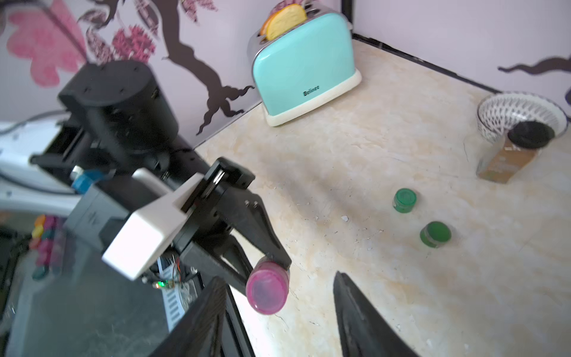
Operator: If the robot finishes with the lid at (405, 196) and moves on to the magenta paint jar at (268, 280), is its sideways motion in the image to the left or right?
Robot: Left.
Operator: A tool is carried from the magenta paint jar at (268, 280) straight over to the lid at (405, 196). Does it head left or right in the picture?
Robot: Right.
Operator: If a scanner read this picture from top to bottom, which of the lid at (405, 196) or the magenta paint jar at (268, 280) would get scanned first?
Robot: The lid.
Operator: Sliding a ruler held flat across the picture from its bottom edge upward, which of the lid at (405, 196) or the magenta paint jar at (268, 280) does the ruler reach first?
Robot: The magenta paint jar.
